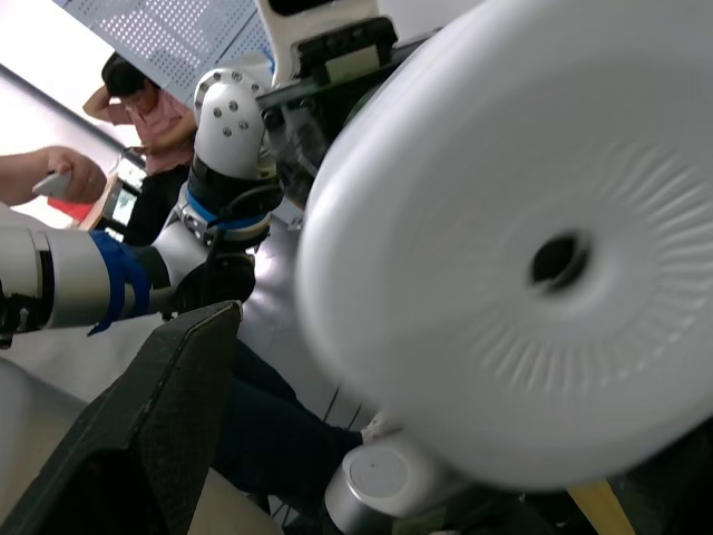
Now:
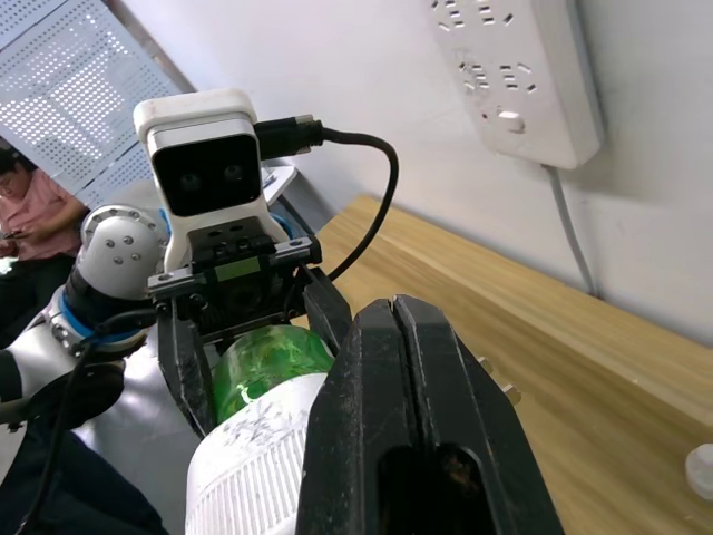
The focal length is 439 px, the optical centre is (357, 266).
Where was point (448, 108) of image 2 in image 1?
out of view
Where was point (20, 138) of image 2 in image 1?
[128, 55]
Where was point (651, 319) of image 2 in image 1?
out of view
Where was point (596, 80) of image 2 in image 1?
out of view
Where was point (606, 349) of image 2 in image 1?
out of view
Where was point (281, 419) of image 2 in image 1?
moved
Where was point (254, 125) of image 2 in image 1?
out of view
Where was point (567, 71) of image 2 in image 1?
out of view
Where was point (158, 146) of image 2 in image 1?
out of view
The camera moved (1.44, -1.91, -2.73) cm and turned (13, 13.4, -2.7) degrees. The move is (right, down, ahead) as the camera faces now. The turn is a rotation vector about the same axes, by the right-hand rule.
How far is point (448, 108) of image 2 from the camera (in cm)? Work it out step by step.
In image 1: out of view, so can't triangulate
Depth ≈ 41.1 cm
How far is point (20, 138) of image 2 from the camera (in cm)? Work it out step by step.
In image 1: (128, 55)
Lens distortion: small
Without the rotation = (128, 55) rotated by (-13, -13.4, 2.7) degrees = (15, 131)
Shift in y = 131 − 138 = -7 px, too small to triangulate
Depth ≈ 128.0 cm
